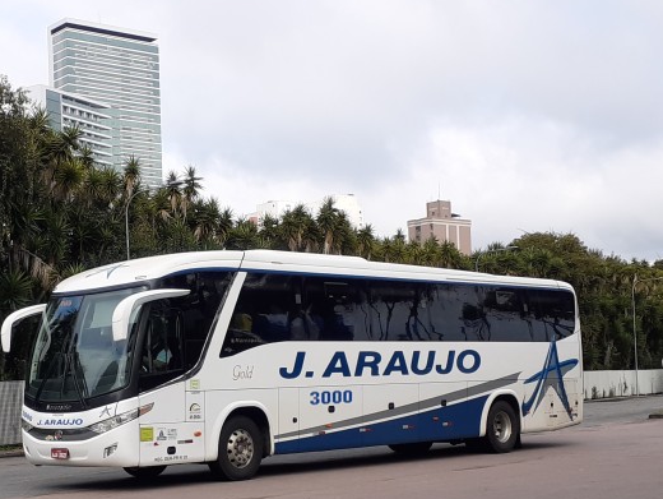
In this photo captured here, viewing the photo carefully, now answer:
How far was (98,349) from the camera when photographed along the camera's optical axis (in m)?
15.9

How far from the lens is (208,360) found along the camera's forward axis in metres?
16.6

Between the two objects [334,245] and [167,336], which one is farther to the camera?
[334,245]

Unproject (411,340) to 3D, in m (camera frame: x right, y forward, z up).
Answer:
(1.46, 20.03, -1.66)

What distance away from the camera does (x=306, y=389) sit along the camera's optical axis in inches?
707

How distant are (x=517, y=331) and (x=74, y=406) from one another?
32.9ft

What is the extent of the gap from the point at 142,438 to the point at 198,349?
64.3 inches

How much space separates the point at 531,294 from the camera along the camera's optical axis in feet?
75.0

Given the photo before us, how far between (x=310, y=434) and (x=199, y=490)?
291cm

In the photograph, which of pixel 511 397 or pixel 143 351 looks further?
pixel 511 397

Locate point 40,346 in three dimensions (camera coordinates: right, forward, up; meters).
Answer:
(-4.42, 16.64, -1.47)

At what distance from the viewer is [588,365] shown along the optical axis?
74968mm

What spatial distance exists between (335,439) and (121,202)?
83.0 ft

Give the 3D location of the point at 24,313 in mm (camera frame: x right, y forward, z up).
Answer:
(-4944, 17698, -1029)

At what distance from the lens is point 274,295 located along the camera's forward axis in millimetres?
17641

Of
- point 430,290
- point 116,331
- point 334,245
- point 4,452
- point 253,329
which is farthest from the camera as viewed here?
point 334,245

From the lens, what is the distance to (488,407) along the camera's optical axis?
21.5 m

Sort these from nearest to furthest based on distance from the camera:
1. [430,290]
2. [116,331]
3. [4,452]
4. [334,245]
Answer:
[116,331], [430,290], [4,452], [334,245]

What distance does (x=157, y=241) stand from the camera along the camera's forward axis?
43379mm

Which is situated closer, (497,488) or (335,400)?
(497,488)

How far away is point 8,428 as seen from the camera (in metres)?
33.0

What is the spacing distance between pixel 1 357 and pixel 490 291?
1976cm

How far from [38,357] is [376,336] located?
5931 millimetres
